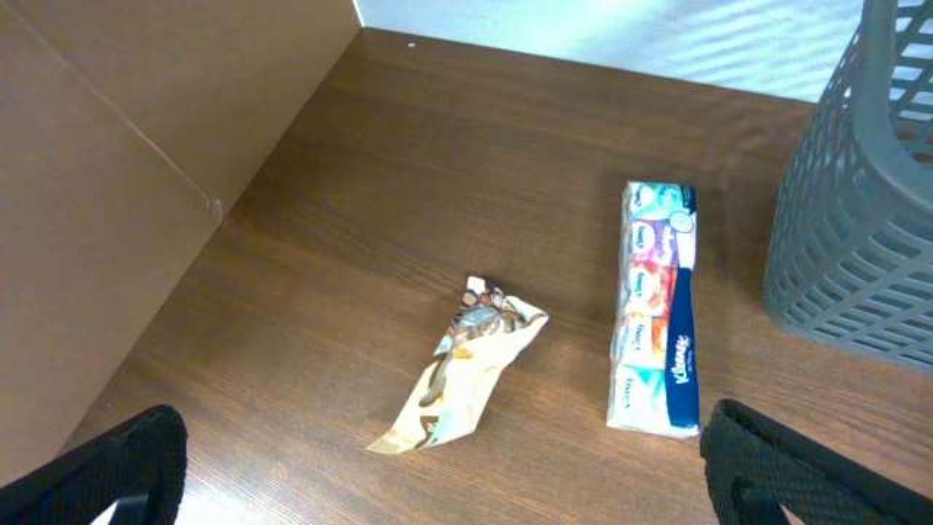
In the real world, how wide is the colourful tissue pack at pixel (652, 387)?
0.069 m.
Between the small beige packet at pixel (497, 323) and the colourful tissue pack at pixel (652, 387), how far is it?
0.156 m.
